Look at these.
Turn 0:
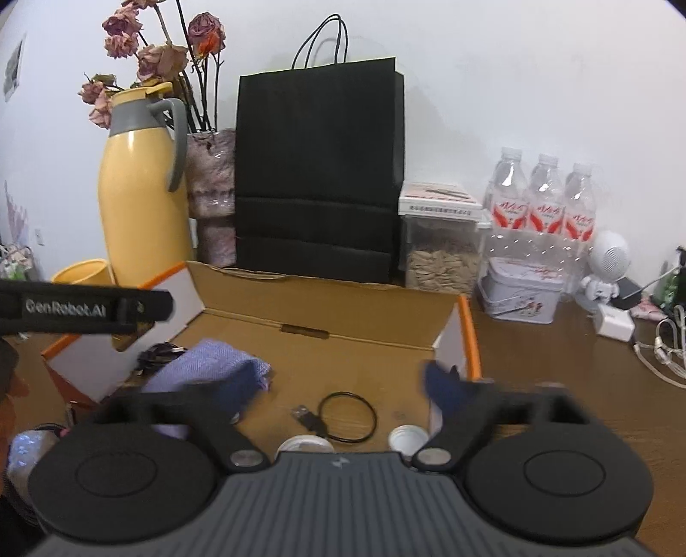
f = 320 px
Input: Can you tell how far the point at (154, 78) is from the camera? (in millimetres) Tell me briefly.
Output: Depth: 337 millimeters.
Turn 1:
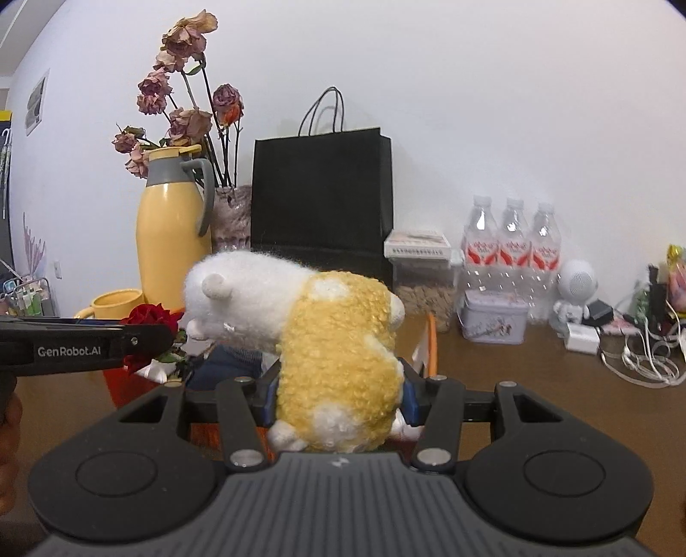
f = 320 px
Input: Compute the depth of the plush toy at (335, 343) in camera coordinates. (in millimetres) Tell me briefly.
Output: Close to 113 millimeters.
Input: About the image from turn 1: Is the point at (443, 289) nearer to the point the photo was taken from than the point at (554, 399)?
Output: no
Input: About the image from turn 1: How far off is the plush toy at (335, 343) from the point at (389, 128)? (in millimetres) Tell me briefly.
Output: It comes to 555 millimeters.
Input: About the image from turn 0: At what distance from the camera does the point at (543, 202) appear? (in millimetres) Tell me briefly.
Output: 393 millimeters, roughly.
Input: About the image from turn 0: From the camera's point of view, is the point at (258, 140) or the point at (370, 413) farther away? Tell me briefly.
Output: The point at (258, 140) is the farther one.
